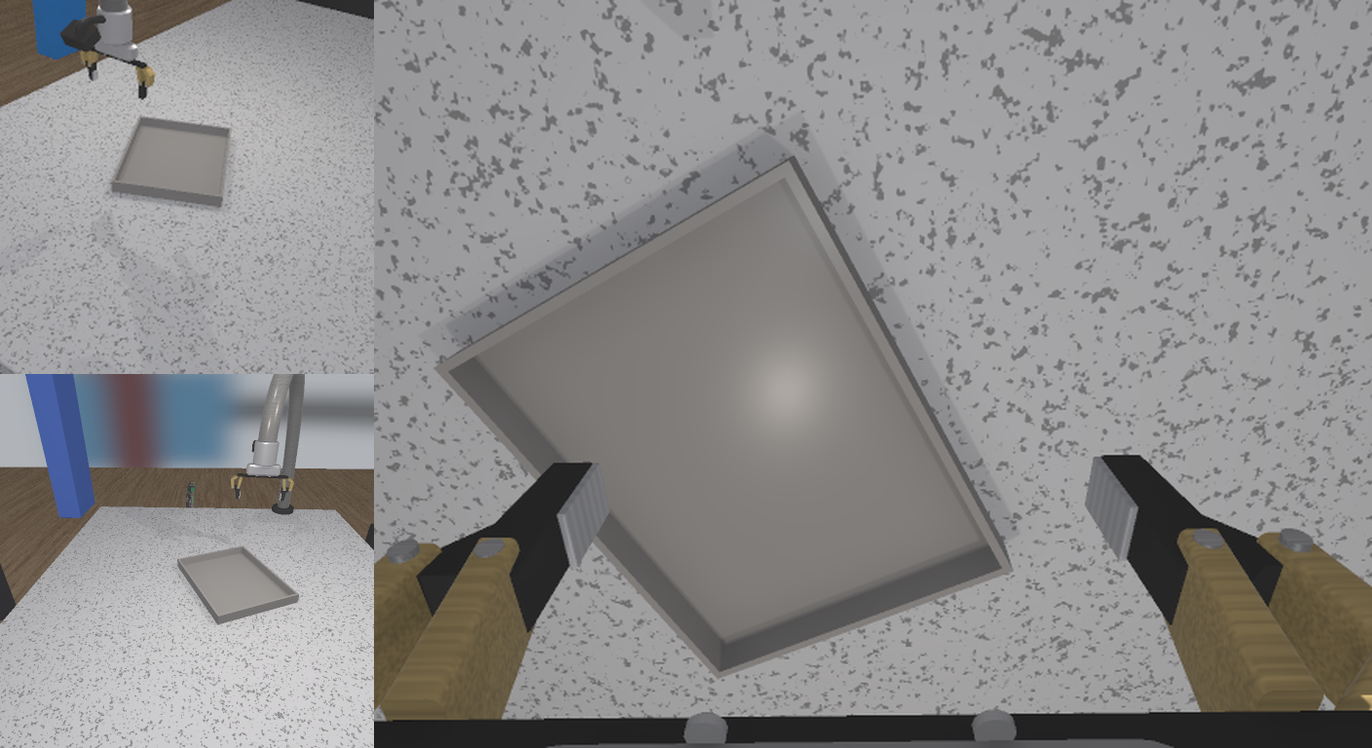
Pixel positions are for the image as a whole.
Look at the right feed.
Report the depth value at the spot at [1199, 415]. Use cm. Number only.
36.4
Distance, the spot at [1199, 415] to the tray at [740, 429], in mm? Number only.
274
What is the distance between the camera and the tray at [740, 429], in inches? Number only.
14.0
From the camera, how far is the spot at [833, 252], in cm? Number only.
28.9
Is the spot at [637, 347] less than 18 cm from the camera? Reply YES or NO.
NO
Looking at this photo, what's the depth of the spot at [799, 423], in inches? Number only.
14.0
